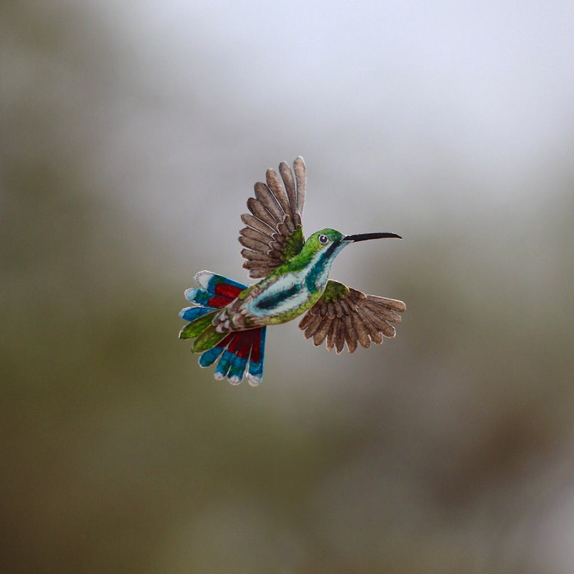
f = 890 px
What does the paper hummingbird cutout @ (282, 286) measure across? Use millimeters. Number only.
108
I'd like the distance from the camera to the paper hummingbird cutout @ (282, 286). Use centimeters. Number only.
40.1
